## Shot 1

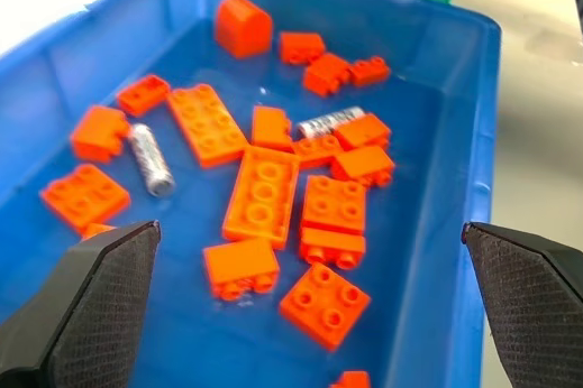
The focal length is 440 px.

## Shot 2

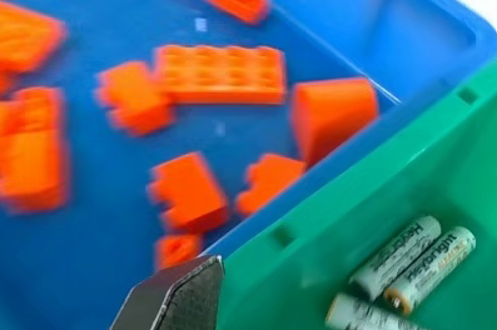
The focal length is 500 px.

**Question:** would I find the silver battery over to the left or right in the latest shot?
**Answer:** right

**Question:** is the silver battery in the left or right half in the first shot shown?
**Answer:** left

